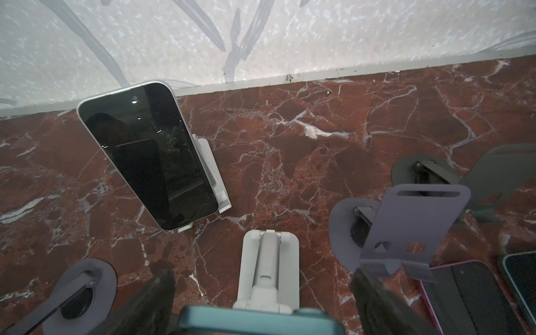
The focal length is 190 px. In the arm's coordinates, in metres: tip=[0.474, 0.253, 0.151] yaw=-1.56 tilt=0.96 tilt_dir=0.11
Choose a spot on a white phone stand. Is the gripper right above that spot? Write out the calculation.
White phone stand: pixel (268, 261)
Going straight down, the gripper lands at: (272, 276)
Error right in the picture ≈ -0.004 m
Error up in the picture ≈ 0.012 m
Picture right, in the arm's axes = (cos(yaw), sin(yaw)) = (cos(-1.56), sin(-1.56)) = (0.011, -1.000)
Picture up, in the arm's axes = (-sin(yaw), cos(yaw)) = (1.000, 0.011)
Move = error right * picture right + error up * picture up = -0.004 * (0.011, -1.000) + 0.012 * (1.000, 0.011) = (0.012, 0.004) m
Goal = tip + move = (0.474, 0.253) + (0.012, 0.004) = (0.486, 0.257) m
Distance to move = sqrt(0.012^2 + 0.004^2) = 0.013 m
Lined up (within 0.02 m)? 0.013 < 0.02, so yes
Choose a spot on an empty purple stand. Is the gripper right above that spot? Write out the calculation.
Empty purple stand: pixel (406, 226)
Going straight down, the gripper lands at: (272, 276)
Error right in the picture ≈ 0.108 m
Error up in the picture ≈ 0.031 m
Picture right, in the arm's axes = (cos(yaw), sin(yaw)) = (cos(-1.56), sin(-1.56)) = (0.011, -1.000)
Picture up, in the arm's axes = (-sin(yaw), cos(yaw)) = (1.000, 0.011)
Move = error right * picture right + error up * picture up = 0.108 * (0.011, -1.000) + 0.031 * (1.000, 0.011) = (0.032, -0.108) m
Goal = tip + move = (0.474, 0.253) + (0.032, -0.108) = (0.506, 0.145) m
Distance to move = sqrt(0.032^2 + (-0.108)^2) = 0.113 m
Lined up (within 0.02 m)? 0.113 >= 0.02, so no
